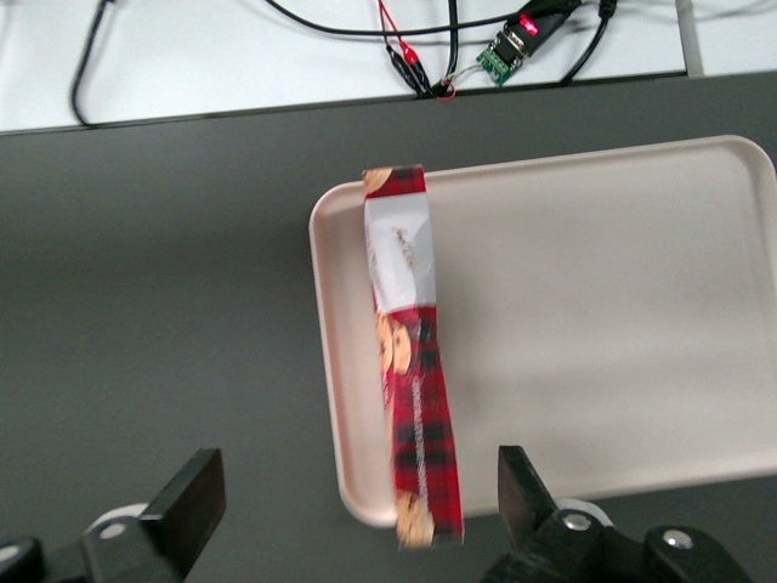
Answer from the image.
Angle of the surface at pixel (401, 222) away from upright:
83 deg
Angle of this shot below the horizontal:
82 deg
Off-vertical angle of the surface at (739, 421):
89 deg
